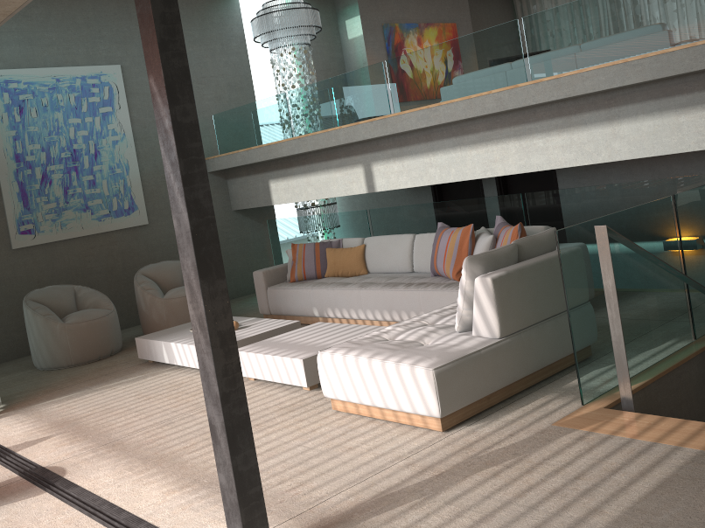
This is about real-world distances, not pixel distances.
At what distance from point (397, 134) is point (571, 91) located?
7.31ft

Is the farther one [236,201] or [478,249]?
[236,201]

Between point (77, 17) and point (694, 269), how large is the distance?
7.51 meters

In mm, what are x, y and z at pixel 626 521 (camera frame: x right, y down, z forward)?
(1039, 974, 3071)

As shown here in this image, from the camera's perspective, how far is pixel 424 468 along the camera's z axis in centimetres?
387

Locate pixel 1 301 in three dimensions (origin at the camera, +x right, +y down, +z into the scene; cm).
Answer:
(-395, 42, 858)

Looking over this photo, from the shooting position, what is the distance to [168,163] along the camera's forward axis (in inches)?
118

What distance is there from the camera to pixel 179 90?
2940 mm

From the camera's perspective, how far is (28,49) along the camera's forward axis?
28.8 feet

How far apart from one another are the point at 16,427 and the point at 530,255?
3.96 meters

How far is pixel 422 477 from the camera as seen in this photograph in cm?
376

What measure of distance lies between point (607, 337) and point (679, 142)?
7.15ft

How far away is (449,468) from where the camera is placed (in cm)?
381

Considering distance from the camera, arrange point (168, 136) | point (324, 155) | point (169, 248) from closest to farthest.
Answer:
point (168, 136)
point (324, 155)
point (169, 248)

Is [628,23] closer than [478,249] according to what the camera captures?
Yes

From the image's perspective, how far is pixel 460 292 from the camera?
4768mm

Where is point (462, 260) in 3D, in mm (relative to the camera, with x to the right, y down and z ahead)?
(935, -31, 6673)

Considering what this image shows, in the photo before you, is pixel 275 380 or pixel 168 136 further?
pixel 275 380

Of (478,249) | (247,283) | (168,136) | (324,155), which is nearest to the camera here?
(168,136)

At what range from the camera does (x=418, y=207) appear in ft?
28.7

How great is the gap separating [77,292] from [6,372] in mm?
1079

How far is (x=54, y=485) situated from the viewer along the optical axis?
4457mm

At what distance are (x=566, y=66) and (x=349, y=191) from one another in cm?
311
